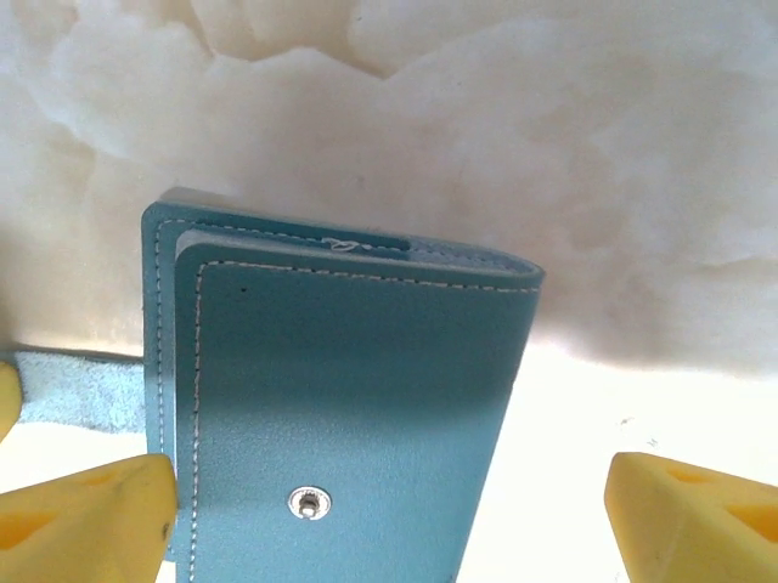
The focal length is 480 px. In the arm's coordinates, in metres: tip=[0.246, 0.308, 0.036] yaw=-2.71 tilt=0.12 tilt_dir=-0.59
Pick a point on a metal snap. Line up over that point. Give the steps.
Metal snap: at (309, 502)
Going straight down, the gripper lands at: (392, 472)
Offset right in the picture ≈ -0.017 m
Offset up in the picture ≈ -0.005 m
Picture right, in the arm's axes = (cos(yaw), sin(yaw)) = (cos(-2.71), sin(-2.71)) = (-0.908, -0.418)
Picture up, in the arm's axes = (-sin(yaw), cos(yaw)) = (0.418, -0.908)
Move = offset right · picture right + offset up · picture up = -0.017 · (-0.908, -0.418) + (-0.005) · (0.418, -0.908) = (0.013, 0.012) m
Goal = tip + move = (0.246, 0.308) + (0.013, 0.012) = (0.259, 0.320) m
Length of the move = √(0.013² + 0.012²) = 0.018 m
Lined up before the move (within 0.02 m)? 0.018 < 0.02, so yes
